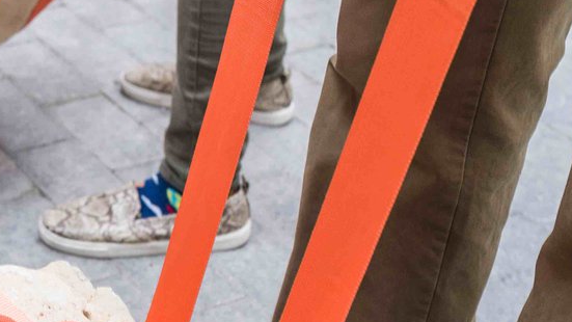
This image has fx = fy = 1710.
What distance is the gray sneaker at pixel (133, 221) from the camera at, in centimetres? Return JSON. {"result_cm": 211}
What distance is the spot at (424, 250) from the camera at, in centimetres? Return JSON. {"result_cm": 152}
What distance is the spot at (104, 101) from the camera at, in centimetres? Return JSON. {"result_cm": 253}
What distance is the spot at (420, 17) from the camera at, in centimetres? Return JSON. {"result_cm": 122}
What distance is the spot at (139, 224) from the camera at, in centimetres? Return JSON. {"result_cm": 210}
What is the true 3D distance from the gray sneaker at pixel (133, 221) to the spot at (104, 101), in centimetres? Return JSON. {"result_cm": 45}
